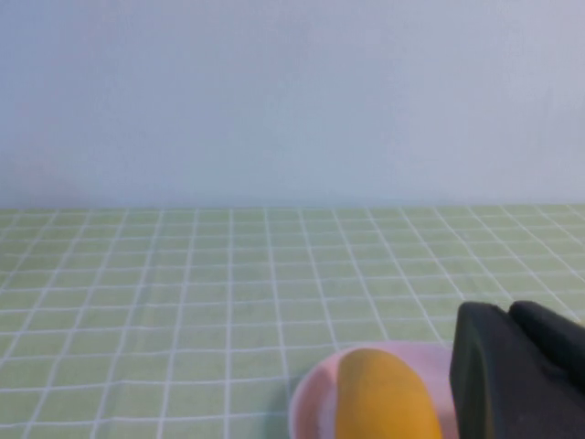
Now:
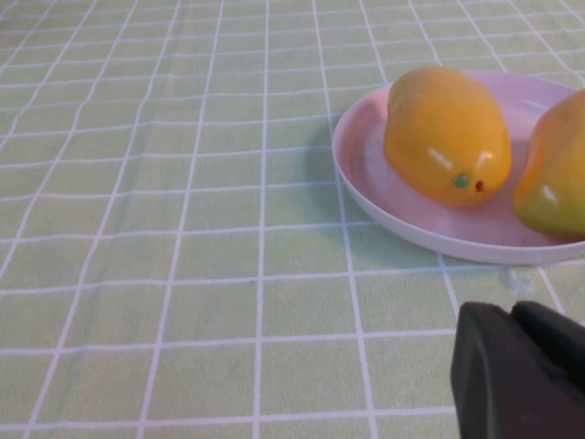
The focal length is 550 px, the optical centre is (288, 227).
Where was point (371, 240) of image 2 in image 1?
out of view
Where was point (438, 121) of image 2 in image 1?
[380, 415]
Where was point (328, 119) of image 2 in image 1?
[285, 381]
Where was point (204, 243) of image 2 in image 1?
out of view
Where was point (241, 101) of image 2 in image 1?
[206, 357]
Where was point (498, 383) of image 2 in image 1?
on the gripper
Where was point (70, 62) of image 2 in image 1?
[48, 309]
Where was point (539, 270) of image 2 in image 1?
out of view
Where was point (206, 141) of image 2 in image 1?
[172, 403]
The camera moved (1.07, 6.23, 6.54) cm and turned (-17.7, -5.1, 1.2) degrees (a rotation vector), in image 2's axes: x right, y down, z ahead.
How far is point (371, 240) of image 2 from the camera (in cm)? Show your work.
Match in image 1: out of view, so can't triangulate
Depth: about 31.4 cm
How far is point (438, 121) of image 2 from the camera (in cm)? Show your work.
Match in image 1: (380, 415)
Lens distortion: small
Without the rotation = (380, 415) rotated by (17.7, 5.1, -1.2) degrees = (427, 238)
Parallax in y = 238 - 121 = 117 px
Pixels from centre = 238 - 227 = 11 px
Depth = (focal length * move down - pixels from centre * move ahead) / parallax = (550 * 6.23 - 11 * 6.54) / 117 = (3426.5 - 71.94) / 117 = 3354.56 / 117 = 28.7 cm
